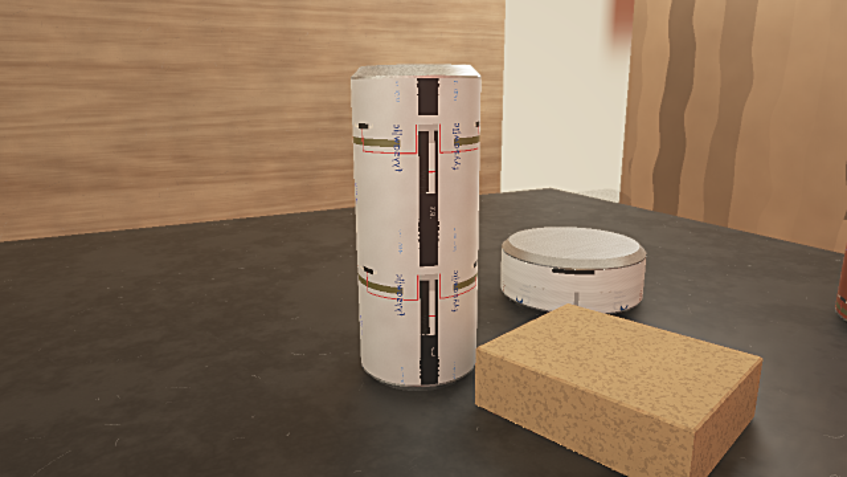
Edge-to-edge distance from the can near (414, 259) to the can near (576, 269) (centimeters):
6.3 centimetres
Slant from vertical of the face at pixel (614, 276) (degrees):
0 degrees
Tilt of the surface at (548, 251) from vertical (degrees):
88 degrees
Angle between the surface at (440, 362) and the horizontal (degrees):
90 degrees
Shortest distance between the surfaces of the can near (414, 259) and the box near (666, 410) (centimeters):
1.4 centimetres
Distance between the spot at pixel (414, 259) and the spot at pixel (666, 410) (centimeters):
10.3 centimetres
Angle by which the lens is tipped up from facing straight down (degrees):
76 degrees
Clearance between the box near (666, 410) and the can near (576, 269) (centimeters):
4.0 centimetres
